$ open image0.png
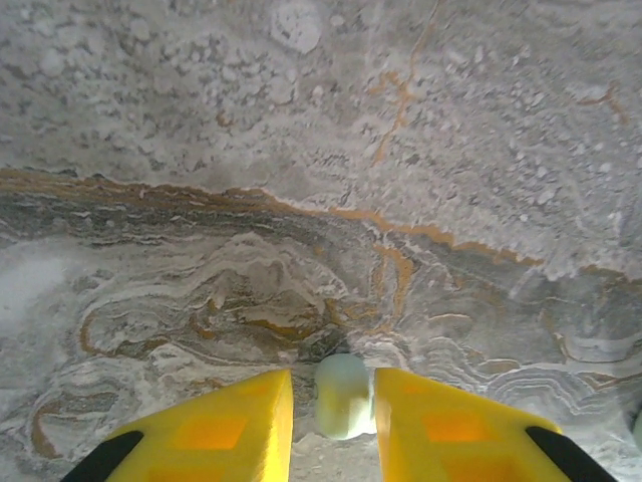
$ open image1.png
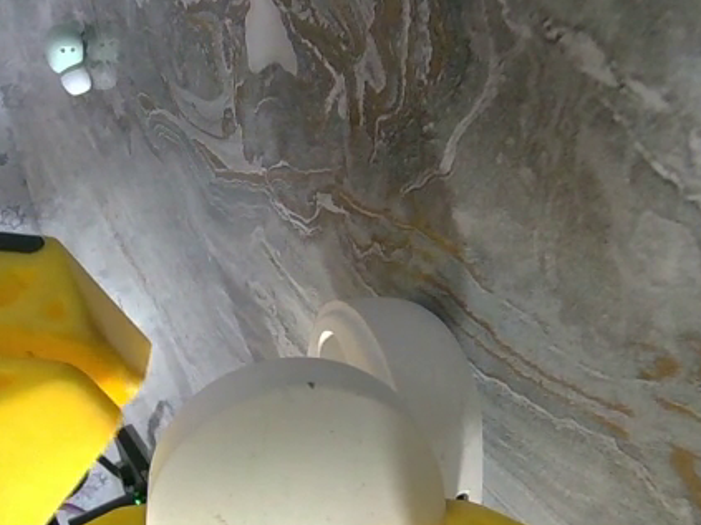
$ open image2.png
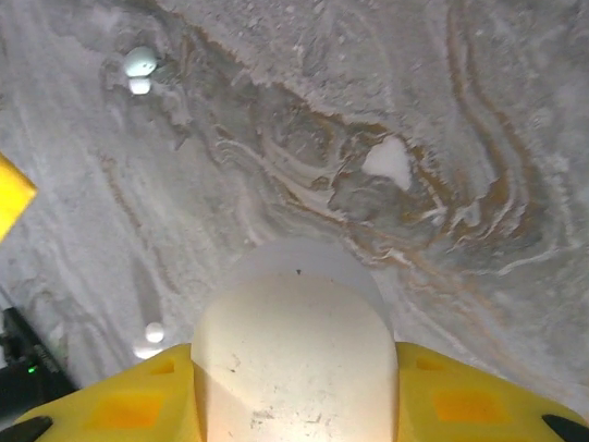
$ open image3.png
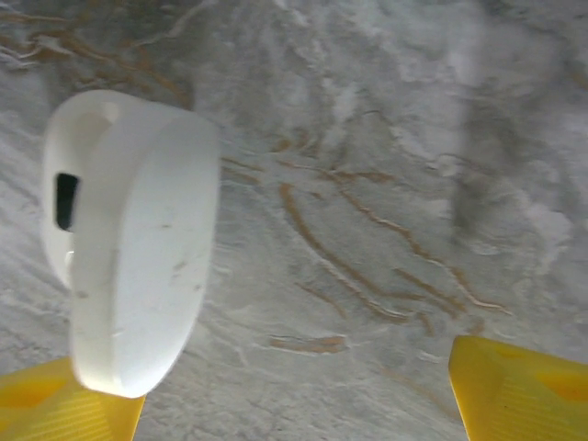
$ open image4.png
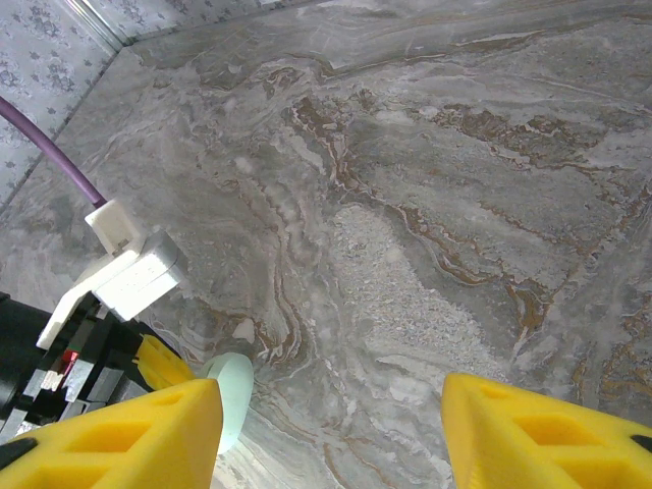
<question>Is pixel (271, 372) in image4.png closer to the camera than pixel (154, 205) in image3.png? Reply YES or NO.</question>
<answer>NO</answer>
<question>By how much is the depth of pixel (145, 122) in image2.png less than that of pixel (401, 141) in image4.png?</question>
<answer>7.0 cm</answer>
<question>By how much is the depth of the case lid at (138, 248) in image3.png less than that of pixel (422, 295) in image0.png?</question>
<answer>4.9 cm</answer>
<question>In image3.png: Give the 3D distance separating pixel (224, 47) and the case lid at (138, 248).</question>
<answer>6.1 cm</answer>
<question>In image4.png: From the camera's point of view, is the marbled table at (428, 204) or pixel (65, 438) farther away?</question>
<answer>The marbled table at (428, 204)</answer>
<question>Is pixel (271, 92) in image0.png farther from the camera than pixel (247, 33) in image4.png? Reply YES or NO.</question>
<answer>NO</answer>
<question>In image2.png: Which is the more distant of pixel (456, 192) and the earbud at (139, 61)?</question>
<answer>The earbud at (139, 61)</answer>
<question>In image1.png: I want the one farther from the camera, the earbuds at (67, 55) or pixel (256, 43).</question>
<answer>The earbuds at (67, 55)</answer>
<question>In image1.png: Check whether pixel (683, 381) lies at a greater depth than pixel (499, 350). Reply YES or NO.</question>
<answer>NO</answer>
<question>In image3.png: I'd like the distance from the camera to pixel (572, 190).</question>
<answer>8.8 cm</answer>
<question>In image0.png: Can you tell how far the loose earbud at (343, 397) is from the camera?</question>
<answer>9.7 cm</answer>
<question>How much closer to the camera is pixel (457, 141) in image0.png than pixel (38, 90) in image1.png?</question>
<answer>28.4 cm</answer>
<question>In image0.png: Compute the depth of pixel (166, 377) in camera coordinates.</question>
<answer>9.1 cm</answer>
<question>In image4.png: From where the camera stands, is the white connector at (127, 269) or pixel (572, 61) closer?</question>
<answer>The white connector at (127, 269)</answer>
